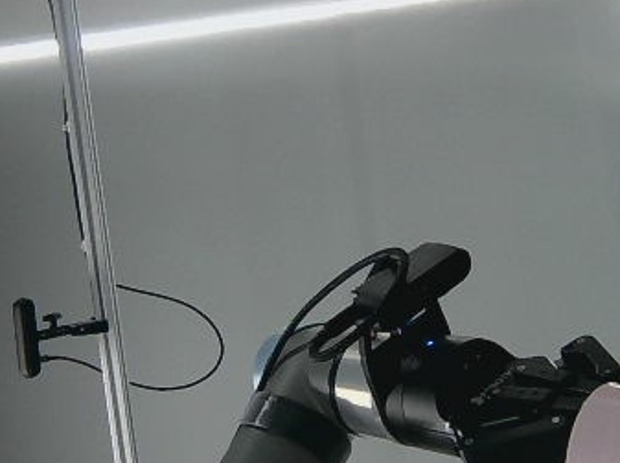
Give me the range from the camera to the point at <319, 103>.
7.7 ft.
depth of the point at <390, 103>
7.6 ft.
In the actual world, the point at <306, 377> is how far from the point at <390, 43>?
6.0 ft.
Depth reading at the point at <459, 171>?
7.5 ft.
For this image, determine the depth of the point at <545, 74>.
7.5 ft.
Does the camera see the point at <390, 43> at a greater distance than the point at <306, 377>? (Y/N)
Y.
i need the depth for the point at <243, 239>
7.8 ft.
